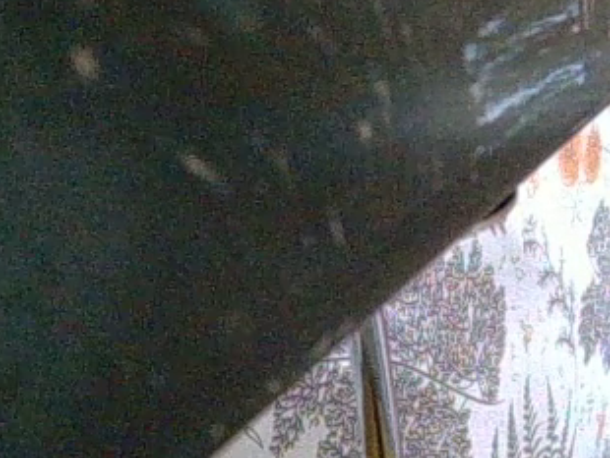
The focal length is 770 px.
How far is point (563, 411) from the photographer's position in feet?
1.247

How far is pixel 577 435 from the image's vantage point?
1.343 ft

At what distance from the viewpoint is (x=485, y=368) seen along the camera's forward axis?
0.944ft

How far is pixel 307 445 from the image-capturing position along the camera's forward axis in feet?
0.625

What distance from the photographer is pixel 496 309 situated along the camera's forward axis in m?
0.293

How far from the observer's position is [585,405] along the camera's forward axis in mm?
417

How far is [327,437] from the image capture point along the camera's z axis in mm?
198

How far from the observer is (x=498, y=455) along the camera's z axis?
30.7 cm

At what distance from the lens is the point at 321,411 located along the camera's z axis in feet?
0.639
